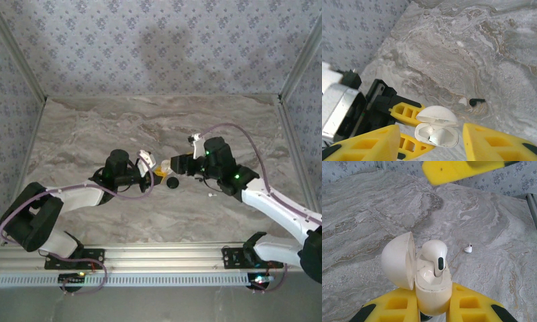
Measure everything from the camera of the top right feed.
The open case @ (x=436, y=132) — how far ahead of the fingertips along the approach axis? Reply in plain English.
The axial distance from the jaws to the open case @ (x=436, y=132) is 31 mm.

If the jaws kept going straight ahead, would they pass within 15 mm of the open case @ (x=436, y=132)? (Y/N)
N

